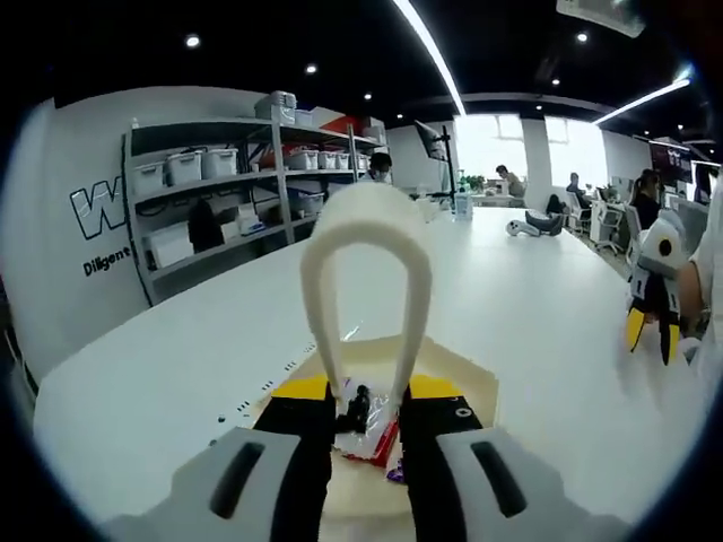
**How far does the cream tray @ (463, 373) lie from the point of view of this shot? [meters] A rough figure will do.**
0.2 m

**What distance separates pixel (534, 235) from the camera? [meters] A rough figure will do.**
0.7 m

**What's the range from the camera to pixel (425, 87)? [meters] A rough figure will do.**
3.4 m

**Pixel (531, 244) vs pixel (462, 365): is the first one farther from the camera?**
yes

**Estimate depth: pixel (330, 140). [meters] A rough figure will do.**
3.1 m

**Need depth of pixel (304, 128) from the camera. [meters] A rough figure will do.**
2.3 m

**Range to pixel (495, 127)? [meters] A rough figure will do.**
4.2 m

